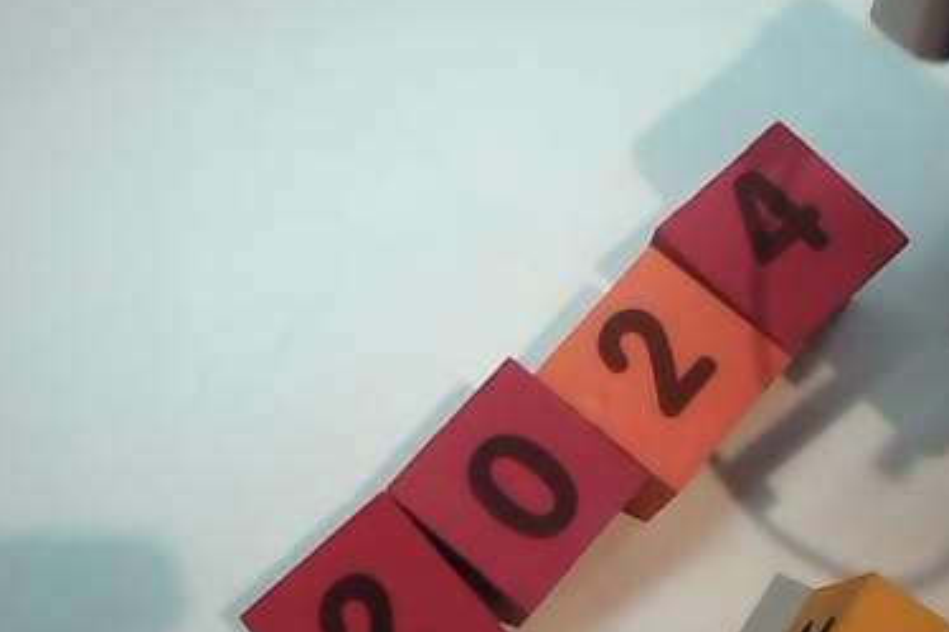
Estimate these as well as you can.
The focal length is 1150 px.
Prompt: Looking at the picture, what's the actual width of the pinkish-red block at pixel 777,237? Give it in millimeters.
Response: 49 mm, roughly.

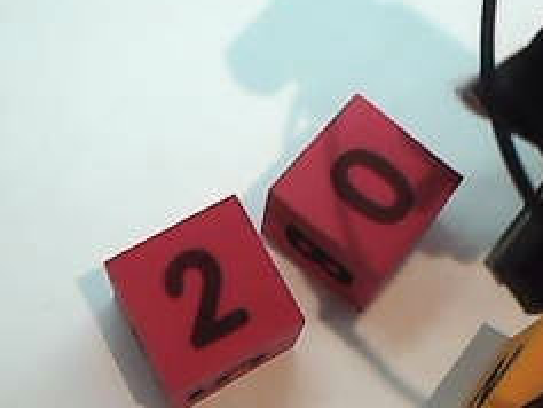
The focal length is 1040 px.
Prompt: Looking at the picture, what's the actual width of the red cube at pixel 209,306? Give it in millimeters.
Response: 50 mm, roughly.

